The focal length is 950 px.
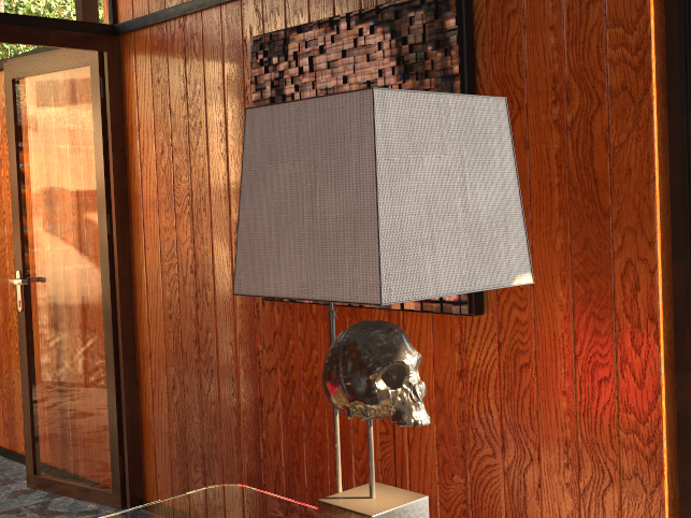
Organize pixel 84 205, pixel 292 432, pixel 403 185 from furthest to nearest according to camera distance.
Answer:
pixel 84 205
pixel 292 432
pixel 403 185

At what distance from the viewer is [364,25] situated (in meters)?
2.71

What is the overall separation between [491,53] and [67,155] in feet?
7.29

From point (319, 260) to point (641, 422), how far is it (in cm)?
125

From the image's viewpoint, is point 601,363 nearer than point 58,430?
Yes

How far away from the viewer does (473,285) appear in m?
1.31

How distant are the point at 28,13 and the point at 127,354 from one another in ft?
4.52

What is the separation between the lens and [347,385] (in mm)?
1385

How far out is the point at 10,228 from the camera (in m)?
4.76

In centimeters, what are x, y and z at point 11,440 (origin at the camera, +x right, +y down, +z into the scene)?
(-169, 91, 491)

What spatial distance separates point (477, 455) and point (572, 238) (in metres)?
0.68

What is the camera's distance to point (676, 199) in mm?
2176

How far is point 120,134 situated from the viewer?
386 cm

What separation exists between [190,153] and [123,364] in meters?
0.95

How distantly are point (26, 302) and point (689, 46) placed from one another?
3.16 m

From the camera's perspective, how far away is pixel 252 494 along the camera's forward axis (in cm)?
196

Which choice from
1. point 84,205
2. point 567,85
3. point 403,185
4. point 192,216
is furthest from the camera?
point 84,205

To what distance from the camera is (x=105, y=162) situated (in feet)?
12.8

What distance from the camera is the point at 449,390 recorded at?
2662 mm

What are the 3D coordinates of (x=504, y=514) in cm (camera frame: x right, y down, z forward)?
(43, 68, 255)

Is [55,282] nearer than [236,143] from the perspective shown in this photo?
No

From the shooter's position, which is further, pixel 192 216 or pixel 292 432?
pixel 192 216

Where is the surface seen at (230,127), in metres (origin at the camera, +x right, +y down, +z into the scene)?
(-0.40, -0.46, 3.34)
